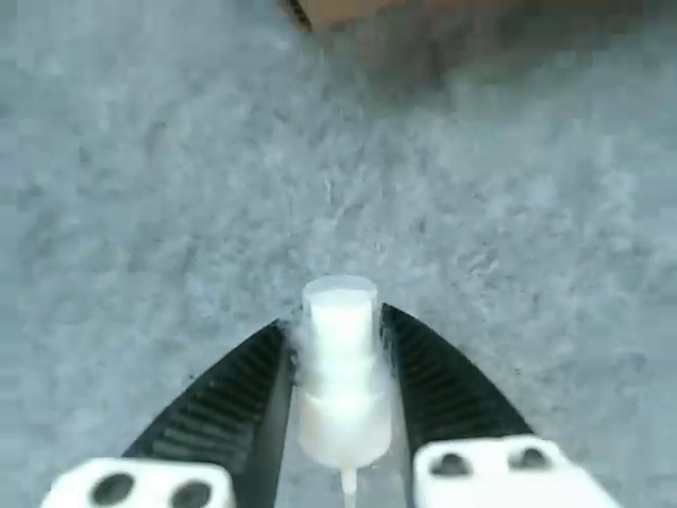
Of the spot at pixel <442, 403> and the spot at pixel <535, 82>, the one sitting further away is the spot at pixel <535, 82>.
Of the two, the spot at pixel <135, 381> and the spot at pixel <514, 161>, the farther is the spot at pixel <135, 381>.
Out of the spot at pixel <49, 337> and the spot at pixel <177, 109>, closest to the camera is the spot at pixel <177, 109>.
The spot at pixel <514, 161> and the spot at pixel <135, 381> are 0.141 metres apart.
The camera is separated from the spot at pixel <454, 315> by 0.149 metres.
